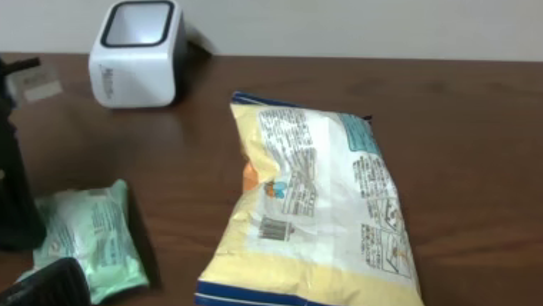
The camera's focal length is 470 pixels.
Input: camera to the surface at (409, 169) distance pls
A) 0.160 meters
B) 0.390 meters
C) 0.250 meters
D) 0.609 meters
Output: B
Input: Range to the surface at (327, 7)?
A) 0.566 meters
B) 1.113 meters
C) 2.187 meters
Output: A
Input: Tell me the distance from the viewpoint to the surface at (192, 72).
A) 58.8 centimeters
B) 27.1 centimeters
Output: A
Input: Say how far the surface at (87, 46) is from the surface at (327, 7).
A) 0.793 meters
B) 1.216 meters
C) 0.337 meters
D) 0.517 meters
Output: C
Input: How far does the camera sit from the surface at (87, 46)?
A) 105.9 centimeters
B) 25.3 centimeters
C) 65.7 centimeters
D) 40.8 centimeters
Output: C
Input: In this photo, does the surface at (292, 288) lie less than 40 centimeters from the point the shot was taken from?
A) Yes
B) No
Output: A
